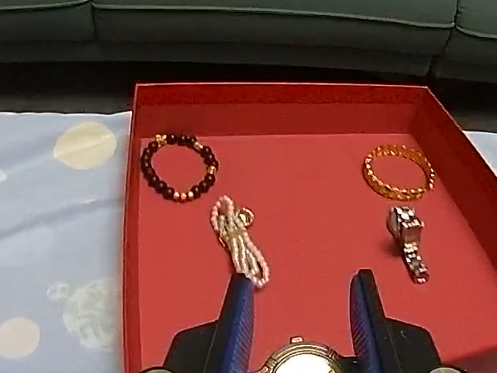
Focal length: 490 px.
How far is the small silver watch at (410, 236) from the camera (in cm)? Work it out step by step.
Actual size: about 5.2 cm
Edge pixels: (397, 206), (429, 277)
Size in the image = sqrt((429 - 397)^2 + (277 - 206)^2) = 78 px
Depth = focal length * actual size / size in the image = 490 * 5.2 / 78 = 32.7 cm
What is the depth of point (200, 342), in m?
0.09
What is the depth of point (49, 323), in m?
0.23
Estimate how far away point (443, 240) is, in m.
0.33
